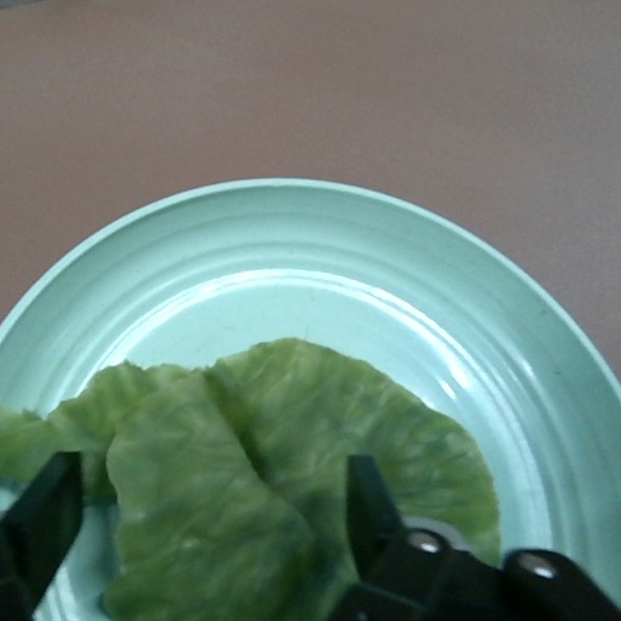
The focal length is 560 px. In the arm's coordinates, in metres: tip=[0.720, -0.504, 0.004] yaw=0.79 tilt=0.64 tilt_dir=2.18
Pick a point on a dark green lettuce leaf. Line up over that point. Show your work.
Dark green lettuce leaf: at (260, 469)
Spot straight below the gripper: (214, 491)
Error right in the picture ≈ 0.012 m
Error up in the picture ≈ 0.005 m
Picture right, in the arm's axes = (cos(yaw), sin(yaw)) = (cos(0.79), sin(0.79)) = (0.704, 0.710)
Picture up, in the arm's axes = (-sin(yaw), cos(yaw)) = (-0.710, 0.704)
Move = error right × picture right + error up × picture up = 0.012 × (0.704, 0.710) + 0.005 × (-0.710, 0.704) = (0.005, 0.012) m
New position = tip + move = (0.720, -0.504) + (0.005, 0.012) = (0.725, -0.492) m
Distance to move = √(0.005² + 0.012²) = 0.013 m
Lined up already (within 0.02 m)? 0.013 < 0.02, so yes
